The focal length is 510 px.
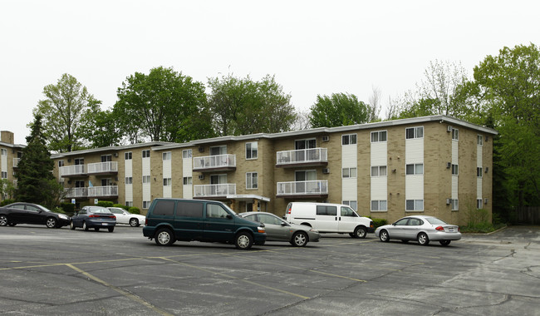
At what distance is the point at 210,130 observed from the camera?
215 feet

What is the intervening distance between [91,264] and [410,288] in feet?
26.1

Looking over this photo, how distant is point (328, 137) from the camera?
41.3 metres

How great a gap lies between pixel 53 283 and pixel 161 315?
3521 mm

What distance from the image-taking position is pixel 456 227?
2523cm

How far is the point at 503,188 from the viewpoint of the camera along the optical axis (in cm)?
4481

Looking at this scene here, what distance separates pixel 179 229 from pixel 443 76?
143 ft

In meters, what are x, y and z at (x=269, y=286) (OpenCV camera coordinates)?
(-0.01, 2.81, 11.09)

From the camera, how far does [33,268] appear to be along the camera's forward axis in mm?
12094

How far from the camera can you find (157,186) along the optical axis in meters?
52.4

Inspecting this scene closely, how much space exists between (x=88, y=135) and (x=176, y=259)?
5911 centimetres

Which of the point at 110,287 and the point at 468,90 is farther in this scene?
the point at 468,90

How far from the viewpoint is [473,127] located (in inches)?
1553

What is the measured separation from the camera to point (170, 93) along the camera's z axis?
65562 mm

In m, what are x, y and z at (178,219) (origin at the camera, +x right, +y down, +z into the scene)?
(-3.45, 2.33, 19.05)

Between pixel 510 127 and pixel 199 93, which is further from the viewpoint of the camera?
pixel 199 93

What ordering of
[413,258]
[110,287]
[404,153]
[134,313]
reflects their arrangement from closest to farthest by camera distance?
[134,313] → [110,287] → [413,258] → [404,153]

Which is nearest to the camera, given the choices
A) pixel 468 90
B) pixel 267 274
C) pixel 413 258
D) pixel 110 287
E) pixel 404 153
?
pixel 110 287

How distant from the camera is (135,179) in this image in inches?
2140

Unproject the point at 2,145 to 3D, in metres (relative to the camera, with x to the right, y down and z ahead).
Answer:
(-33.64, -1.62, 63.81)

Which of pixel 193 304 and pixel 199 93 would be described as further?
pixel 199 93

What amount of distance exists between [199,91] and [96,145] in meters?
16.3

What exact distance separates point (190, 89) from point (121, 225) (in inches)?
1157
